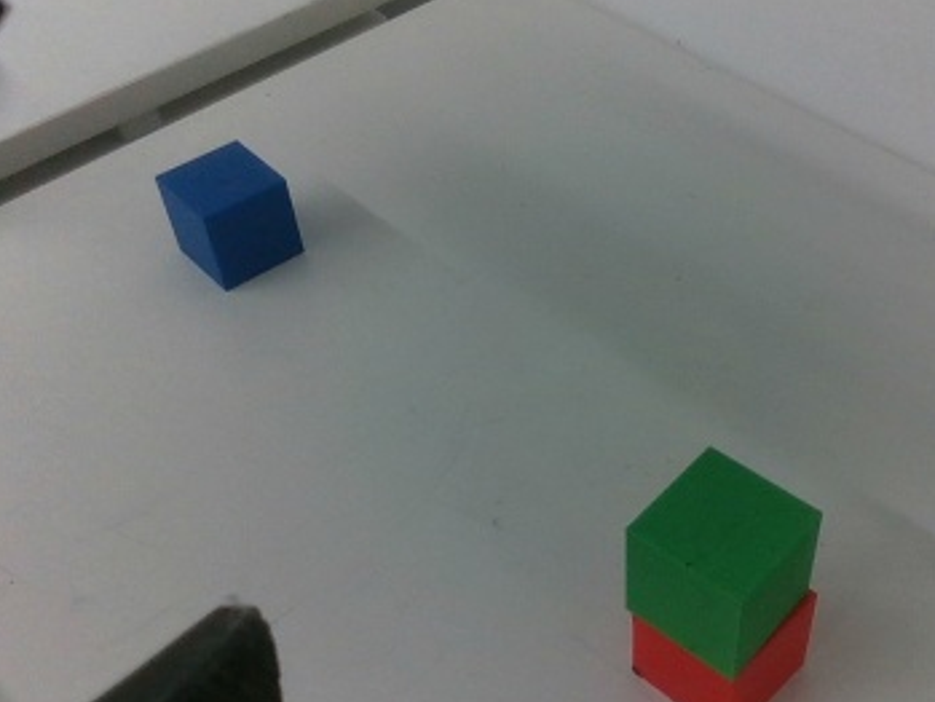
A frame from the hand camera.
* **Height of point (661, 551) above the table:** 103 millimeters
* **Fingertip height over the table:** 341 millimeters
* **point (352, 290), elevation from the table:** 0 millimeters
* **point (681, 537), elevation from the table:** 104 millimeters
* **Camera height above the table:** 450 millimeters
